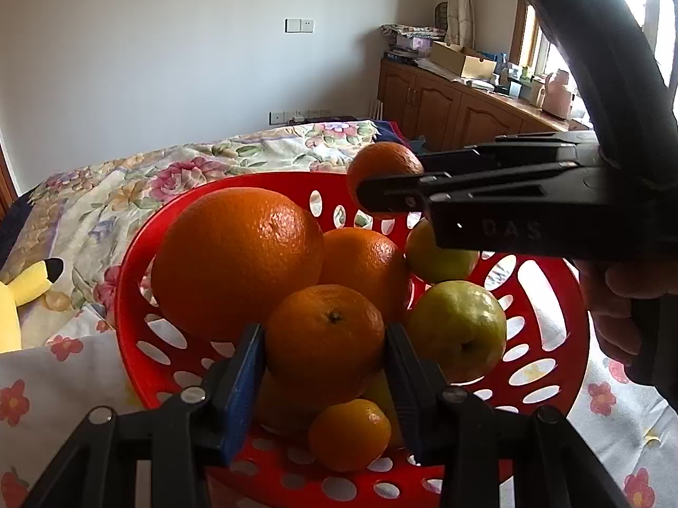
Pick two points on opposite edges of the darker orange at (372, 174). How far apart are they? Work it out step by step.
Real span ≈ 4.2 cm
Edge pixels: (349, 192), (407, 148)
Apparent span = √((407 - 349)² + (192 - 148)²) = 73 px
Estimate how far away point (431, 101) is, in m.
1.628
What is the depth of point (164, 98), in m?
1.548
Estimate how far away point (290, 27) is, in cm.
157.1
